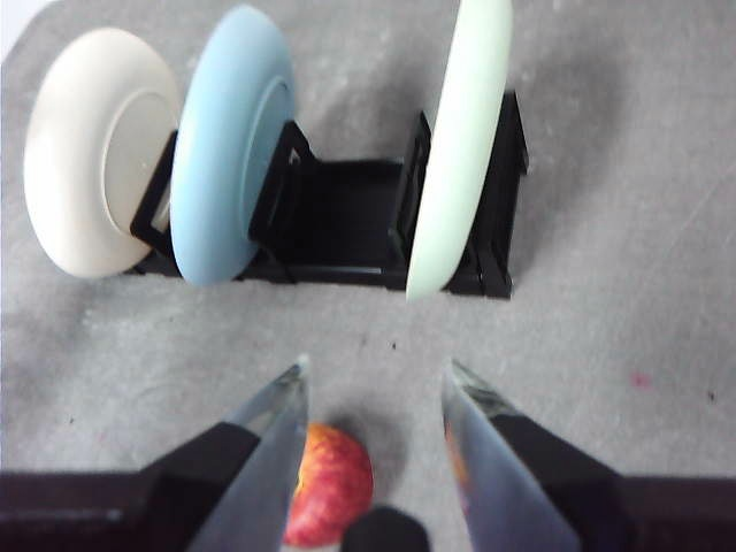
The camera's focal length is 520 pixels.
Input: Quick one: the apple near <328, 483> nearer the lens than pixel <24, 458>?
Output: yes
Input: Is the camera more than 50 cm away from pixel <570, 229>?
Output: no
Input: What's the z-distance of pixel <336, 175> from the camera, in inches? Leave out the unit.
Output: 18.1
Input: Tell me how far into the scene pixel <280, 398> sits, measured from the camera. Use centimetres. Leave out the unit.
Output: 10.6
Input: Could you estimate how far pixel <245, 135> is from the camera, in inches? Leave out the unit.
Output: 12.4
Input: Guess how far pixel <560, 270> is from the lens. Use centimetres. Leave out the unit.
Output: 36.1
